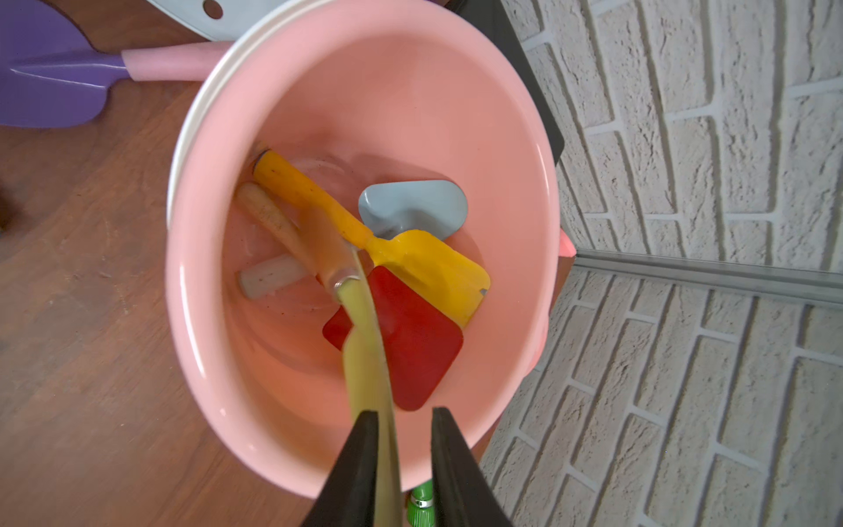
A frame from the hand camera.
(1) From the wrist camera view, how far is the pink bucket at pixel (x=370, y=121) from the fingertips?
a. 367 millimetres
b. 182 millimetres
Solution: b
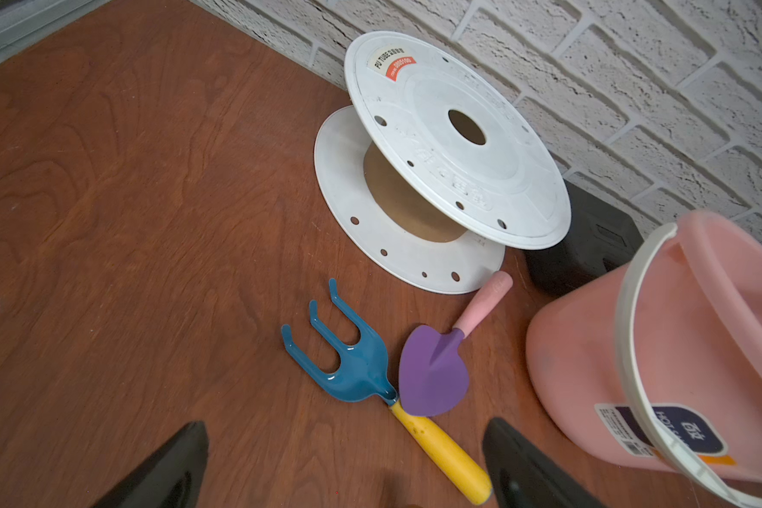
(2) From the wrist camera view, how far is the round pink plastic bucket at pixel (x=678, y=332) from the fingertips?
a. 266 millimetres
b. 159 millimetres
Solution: a
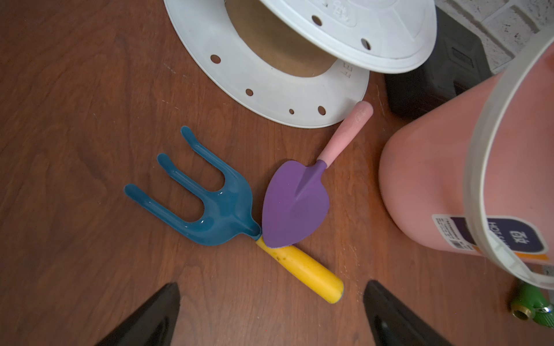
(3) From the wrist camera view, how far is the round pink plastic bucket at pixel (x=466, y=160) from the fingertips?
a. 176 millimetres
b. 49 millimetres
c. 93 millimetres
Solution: a
